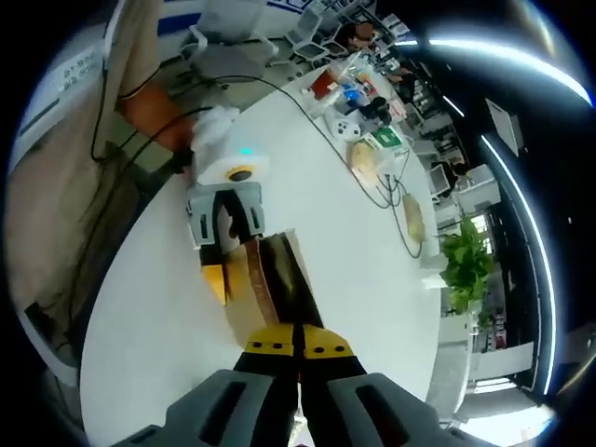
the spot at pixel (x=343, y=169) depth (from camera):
52.1 cm
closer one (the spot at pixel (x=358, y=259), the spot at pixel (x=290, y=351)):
The spot at pixel (x=290, y=351)
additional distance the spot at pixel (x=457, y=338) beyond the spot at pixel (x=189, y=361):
162.8 cm
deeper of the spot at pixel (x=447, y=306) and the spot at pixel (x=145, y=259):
The spot at pixel (x=447, y=306)
